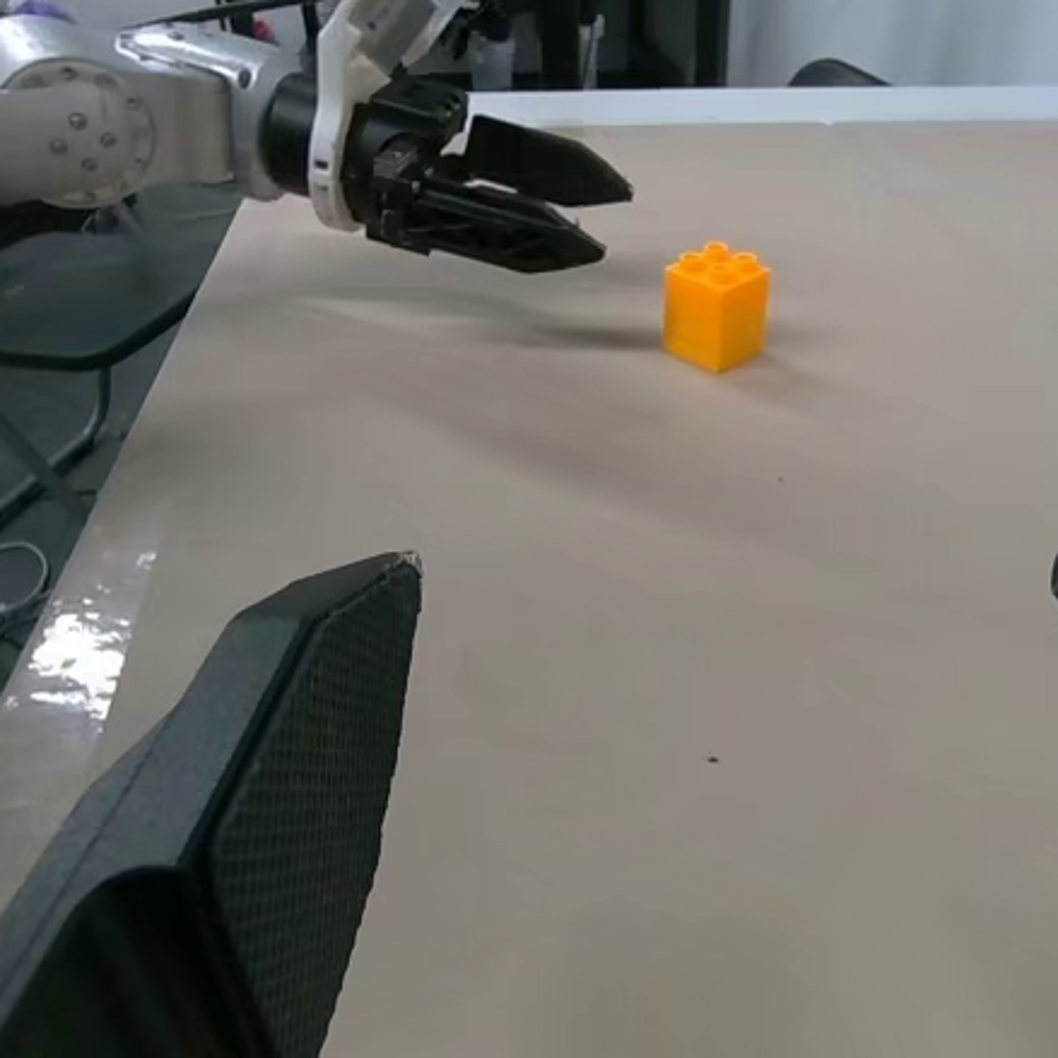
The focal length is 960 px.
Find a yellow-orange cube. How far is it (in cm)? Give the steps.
Pixel: (714, 307)
Opposite edges: (710, 372), (721, 242)
Size in the image = sqrt((721 - 710)^2 + (372 - 242)^2) = 130 px
Physical size ≈ 5.1 cm
Depth = focal length * physical size / size in the image = 960 * 5.1 / 130 = 37.7 cm
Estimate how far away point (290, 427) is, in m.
0.344
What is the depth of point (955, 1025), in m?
0.173
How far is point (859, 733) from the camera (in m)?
0.235
